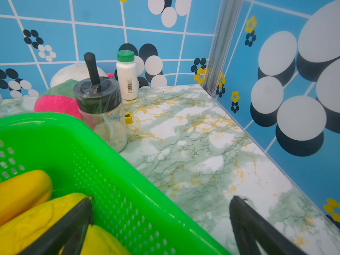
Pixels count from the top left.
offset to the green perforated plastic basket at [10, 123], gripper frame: 164 millimetres to the left, 16 millimetres up, 81 millimetres forward
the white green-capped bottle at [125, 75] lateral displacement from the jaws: 74 millimetres to the left
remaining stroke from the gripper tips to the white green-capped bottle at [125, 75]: 284 millimetres
